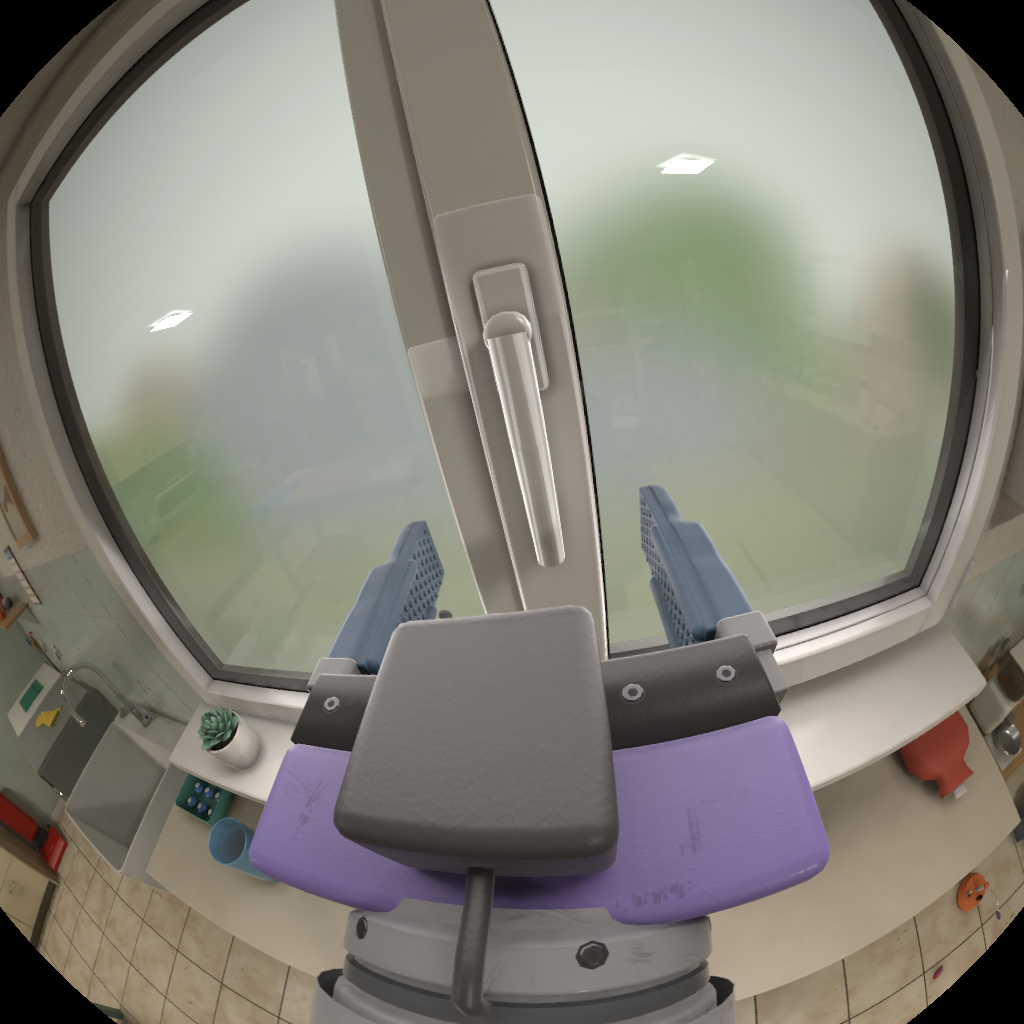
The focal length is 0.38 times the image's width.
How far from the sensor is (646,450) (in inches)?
12.45

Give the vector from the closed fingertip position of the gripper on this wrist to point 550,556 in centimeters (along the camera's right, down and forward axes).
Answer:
(1.1, 1.5, 4.6)

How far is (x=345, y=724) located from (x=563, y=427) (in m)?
0.188

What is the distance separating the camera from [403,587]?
12.1 centimetres

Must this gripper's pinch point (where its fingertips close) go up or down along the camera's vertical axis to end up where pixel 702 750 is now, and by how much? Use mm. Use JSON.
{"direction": "down", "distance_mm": 28}

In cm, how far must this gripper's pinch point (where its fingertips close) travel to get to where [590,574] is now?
12.6

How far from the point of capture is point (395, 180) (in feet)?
0.540

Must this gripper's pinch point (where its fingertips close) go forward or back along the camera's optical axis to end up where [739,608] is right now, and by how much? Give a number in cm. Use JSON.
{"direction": "back", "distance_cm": 7.6}

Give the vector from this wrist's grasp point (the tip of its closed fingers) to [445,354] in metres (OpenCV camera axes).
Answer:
(-0.050, -0.104, 0.063)

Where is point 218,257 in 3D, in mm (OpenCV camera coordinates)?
(-274, -237, 234)

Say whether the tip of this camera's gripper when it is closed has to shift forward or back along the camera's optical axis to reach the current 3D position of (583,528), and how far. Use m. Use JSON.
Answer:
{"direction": "forward", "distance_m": 0.093}

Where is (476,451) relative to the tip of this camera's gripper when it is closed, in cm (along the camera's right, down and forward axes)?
(-3.3, -4.8, 9.4)

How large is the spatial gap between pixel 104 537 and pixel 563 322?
666mm

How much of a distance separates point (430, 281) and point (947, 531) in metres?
0.608

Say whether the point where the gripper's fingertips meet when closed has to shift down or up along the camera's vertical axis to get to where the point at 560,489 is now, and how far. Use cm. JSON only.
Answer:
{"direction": "up", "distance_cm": 2.2}

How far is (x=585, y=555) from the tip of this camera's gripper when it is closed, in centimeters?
11.3

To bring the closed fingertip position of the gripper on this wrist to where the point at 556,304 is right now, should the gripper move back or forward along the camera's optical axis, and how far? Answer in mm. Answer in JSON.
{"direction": "forward", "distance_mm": 26}

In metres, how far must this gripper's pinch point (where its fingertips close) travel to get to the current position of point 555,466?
0.082

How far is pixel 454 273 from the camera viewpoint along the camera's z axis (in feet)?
0.581

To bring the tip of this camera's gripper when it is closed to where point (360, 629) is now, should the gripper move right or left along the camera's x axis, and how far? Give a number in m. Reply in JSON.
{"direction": "left", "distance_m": 0.053}
